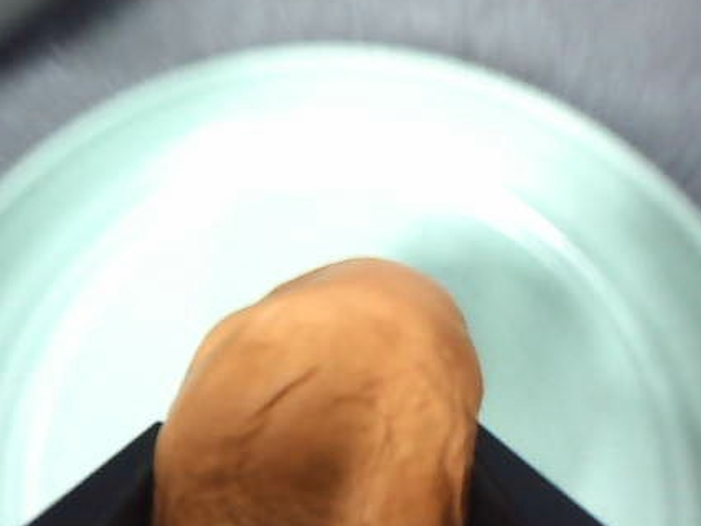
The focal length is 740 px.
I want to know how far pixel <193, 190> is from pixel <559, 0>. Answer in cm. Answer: 10.9 centimetres.
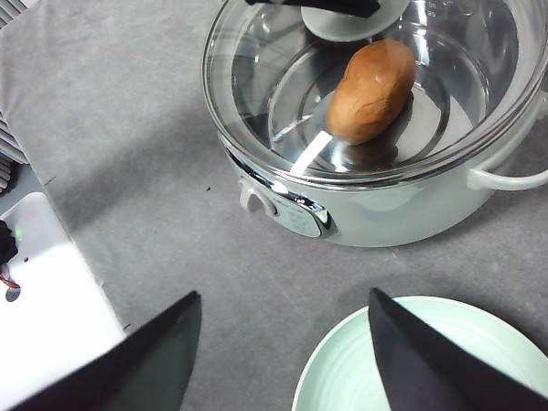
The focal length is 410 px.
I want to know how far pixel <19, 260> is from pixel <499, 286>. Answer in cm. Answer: 49.0 centimetres.
